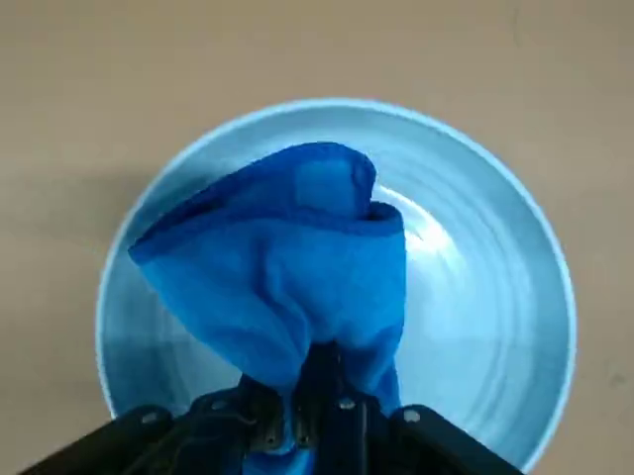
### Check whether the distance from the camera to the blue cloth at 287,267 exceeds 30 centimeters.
no

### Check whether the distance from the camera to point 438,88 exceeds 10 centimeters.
yes

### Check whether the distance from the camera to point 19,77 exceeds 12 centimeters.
yes

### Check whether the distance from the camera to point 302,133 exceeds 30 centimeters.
no

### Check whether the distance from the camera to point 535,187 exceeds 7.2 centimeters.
yes

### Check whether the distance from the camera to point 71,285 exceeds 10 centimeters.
yes

